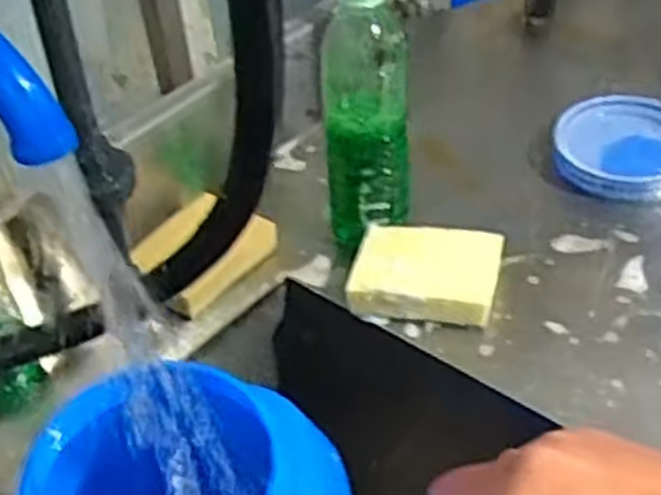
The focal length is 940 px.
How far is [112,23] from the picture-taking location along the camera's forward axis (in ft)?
2.67

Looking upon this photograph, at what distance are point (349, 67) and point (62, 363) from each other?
0.29m

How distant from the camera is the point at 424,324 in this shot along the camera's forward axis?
67.2 cm

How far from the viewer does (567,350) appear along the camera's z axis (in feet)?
2.11

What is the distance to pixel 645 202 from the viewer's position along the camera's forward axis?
29.76 inches

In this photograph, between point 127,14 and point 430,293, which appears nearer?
point 430,293

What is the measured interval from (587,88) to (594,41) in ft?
0.28

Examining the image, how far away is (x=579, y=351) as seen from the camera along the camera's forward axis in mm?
642

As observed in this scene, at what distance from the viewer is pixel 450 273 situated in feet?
2.18

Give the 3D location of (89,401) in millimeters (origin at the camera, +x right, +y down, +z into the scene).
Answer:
(-109, 69, 420)

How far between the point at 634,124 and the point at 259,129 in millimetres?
468

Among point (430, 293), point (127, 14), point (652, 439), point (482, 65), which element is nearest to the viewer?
point (652, 439)

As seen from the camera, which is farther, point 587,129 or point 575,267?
point 587,129

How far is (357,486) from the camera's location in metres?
0.93

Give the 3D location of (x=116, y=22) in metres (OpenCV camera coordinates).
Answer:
(-0.186, -0.196, 0.815)

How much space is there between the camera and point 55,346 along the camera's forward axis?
2.147ft

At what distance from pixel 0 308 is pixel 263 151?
279mm

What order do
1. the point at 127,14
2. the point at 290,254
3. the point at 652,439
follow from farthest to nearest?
1. the point at 127,14
2. the point at 290,254
3. the point at 652,439

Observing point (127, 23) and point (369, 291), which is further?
point (127, 23)

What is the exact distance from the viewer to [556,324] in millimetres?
658

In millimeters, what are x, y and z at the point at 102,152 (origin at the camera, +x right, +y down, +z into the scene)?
(-141, -59, 581)

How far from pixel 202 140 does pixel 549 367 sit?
1.076 ft

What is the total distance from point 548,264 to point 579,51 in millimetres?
368
